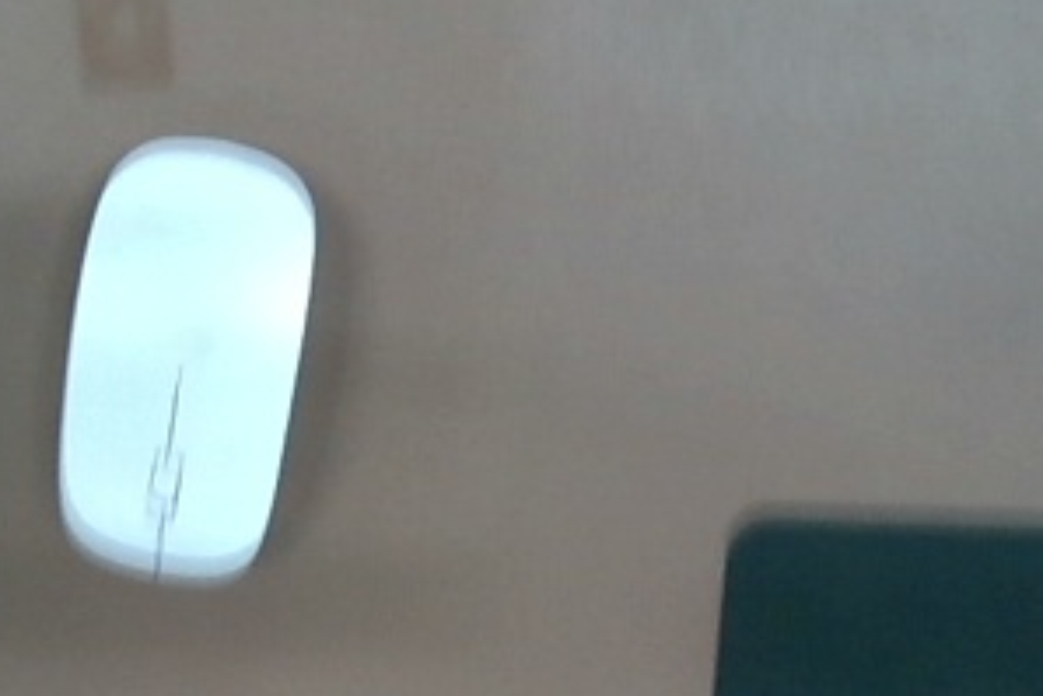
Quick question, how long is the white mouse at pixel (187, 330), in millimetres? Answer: Roughly 116mm.
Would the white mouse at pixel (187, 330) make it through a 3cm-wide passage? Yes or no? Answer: No.
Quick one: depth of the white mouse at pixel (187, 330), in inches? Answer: Roughly 13.7in.
